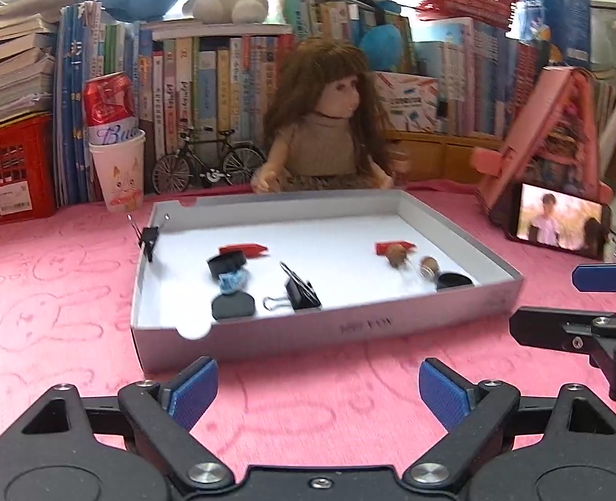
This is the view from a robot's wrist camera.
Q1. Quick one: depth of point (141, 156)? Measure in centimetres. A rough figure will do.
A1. 46 cm

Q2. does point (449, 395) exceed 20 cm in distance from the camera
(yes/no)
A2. No

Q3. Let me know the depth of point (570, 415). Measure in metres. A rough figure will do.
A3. 0.07 m

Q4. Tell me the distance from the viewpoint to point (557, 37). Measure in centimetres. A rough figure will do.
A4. 58 cm

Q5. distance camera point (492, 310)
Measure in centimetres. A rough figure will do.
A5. 29 cm

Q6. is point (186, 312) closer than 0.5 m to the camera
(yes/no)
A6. Yes

